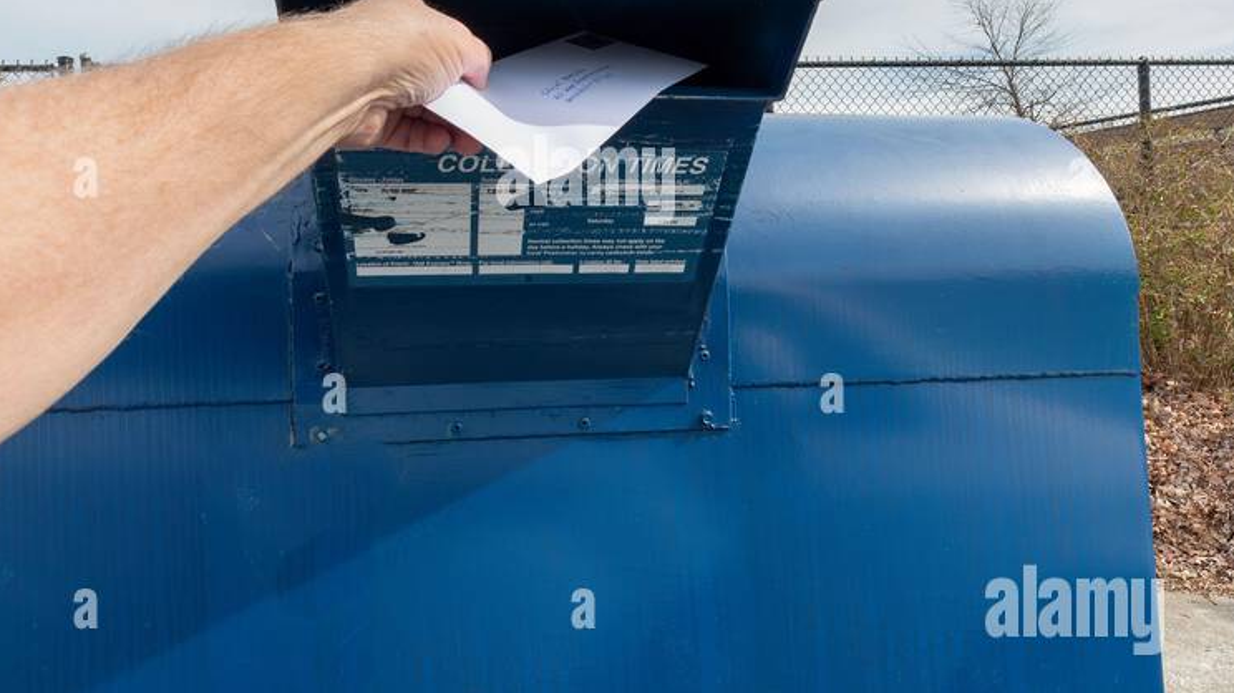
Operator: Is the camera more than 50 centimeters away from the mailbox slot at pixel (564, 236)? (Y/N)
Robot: Y
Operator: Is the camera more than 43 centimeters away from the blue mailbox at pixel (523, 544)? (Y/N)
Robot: Y
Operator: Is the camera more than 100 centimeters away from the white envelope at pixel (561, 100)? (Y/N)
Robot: N
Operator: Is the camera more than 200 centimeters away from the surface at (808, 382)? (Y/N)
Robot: N
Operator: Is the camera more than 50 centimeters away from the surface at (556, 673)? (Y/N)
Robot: Y
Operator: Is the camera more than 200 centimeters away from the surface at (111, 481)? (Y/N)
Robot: N
